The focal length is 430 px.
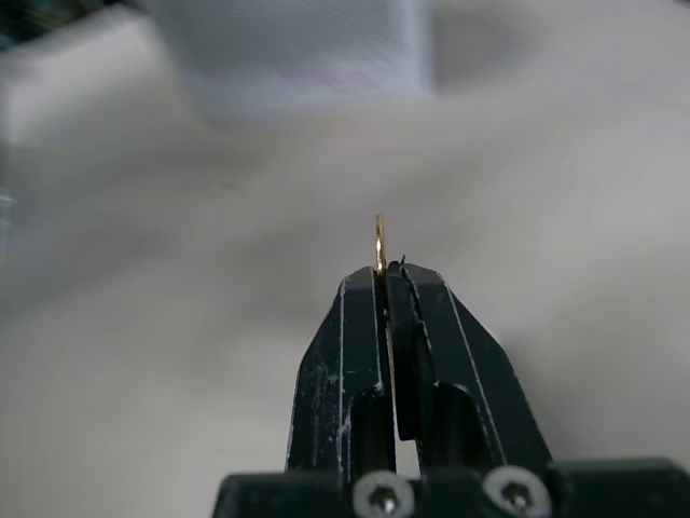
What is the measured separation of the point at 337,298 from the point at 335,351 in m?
0.013

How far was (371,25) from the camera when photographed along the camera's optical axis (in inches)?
9.23

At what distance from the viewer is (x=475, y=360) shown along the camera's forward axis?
0.064 m

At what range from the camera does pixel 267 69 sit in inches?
10.60

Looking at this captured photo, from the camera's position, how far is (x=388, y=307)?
0.248 feet

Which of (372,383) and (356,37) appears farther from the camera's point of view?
(356,37)

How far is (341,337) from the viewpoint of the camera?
6.9 cm

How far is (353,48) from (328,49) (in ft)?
0.050

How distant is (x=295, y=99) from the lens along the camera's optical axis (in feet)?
0.922

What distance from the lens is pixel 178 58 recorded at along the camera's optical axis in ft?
0.909

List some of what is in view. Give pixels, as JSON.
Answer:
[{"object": "coin", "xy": [380, 246]}]

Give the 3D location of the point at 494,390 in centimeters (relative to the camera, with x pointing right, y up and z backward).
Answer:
(2.2, -1.9, -6.0)

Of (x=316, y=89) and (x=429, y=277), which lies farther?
(x=316, y=89)

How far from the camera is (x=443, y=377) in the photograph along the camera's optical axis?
0.202 ft

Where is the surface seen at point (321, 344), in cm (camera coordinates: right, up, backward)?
(-0.3, -1.4, -6.9)

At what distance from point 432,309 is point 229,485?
41 millimetres

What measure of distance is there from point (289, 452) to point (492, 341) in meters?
0.035
